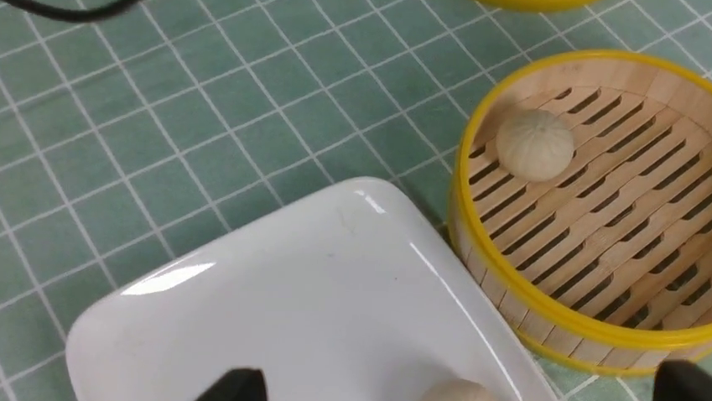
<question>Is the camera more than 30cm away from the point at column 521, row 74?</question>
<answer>Yes.</answer>
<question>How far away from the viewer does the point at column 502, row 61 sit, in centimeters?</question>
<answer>That's 63.6cm.</answer>
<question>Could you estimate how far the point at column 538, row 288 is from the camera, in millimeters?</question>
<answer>I'd estimate 490mm.</answer>
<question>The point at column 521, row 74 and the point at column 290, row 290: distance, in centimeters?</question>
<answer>Approximately 22.1cm.</answer>
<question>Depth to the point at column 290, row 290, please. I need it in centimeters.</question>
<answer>Roughly 51.3cm.</answer>
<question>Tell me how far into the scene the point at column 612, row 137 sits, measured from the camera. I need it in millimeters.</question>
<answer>That's 558mm.</answer>
